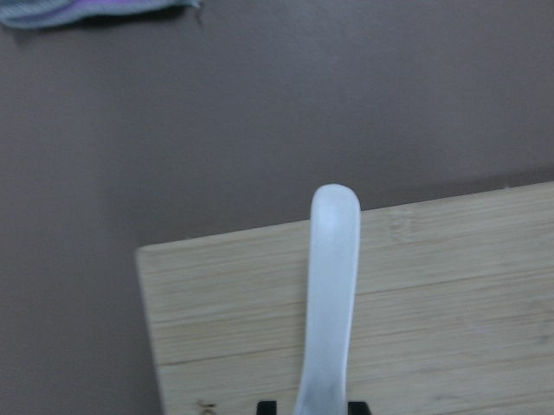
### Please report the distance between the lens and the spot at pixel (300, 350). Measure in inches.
8.4 inches.

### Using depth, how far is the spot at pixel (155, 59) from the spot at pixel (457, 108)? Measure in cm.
17.4 centimeters.

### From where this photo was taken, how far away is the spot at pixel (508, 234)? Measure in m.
0.206 meters.

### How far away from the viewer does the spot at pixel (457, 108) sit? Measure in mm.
222 millimeters.

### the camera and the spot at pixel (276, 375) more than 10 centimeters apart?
Yes.

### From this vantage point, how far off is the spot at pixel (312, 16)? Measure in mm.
227 millimeters.

